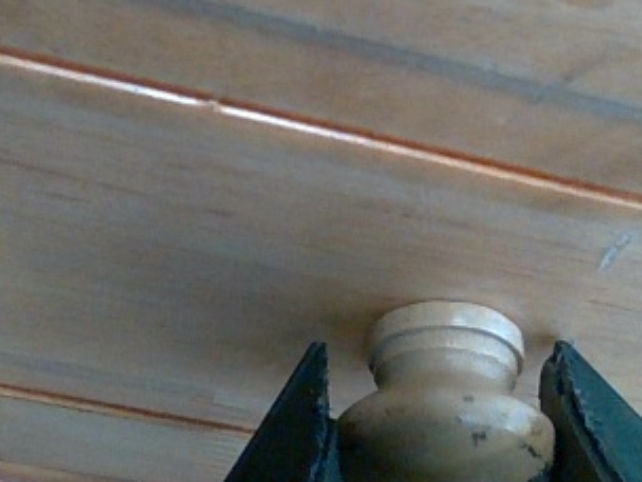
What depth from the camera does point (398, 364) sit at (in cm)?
9.1

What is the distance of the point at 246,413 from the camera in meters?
0.122

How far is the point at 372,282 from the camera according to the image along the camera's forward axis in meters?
0.091

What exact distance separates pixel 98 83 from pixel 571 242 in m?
0.047

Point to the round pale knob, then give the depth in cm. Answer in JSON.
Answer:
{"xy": [448, 428], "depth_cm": 8.3}

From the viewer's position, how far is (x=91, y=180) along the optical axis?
81mm

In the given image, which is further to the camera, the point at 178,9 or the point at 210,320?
the point at 210,320

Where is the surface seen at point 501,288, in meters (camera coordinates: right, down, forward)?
(0.019, 0.005, 0.091)

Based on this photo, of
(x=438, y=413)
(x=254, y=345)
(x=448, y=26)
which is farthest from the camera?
(x=254, y=345)

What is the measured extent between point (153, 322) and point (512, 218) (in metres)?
0.046

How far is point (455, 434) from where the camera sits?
8.3 centimetres

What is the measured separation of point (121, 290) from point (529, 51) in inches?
2.15

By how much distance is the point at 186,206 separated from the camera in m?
0.083

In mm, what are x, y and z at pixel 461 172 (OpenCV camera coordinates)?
(13, -6, 76)

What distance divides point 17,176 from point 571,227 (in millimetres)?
54

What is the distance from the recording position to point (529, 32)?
63mm

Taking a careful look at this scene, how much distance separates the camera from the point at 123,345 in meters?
0.109

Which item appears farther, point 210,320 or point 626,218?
point 210,320
